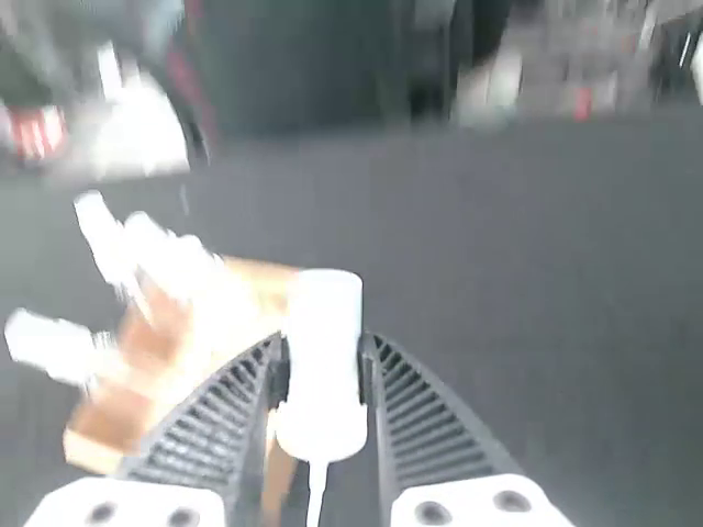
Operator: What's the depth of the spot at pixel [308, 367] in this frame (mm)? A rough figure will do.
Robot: 127
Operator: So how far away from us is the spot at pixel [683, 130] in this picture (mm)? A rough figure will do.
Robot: 367
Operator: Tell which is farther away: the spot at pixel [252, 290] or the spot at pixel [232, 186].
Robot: spot at pixel [232, 186]
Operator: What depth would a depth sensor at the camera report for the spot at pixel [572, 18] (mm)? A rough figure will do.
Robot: 1426
